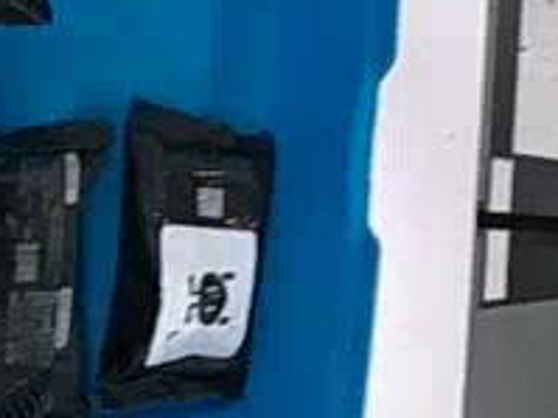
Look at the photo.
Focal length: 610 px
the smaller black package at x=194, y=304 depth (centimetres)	28.4
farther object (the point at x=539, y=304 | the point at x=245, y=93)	point at x=539, y=304
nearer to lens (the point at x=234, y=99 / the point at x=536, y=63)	point at x=234, y=99
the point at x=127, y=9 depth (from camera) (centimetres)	28.7
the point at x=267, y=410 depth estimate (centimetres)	32.2
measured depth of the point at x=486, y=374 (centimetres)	180.0
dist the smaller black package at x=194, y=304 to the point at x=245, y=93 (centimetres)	11.7
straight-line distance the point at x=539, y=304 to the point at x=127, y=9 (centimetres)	193.4
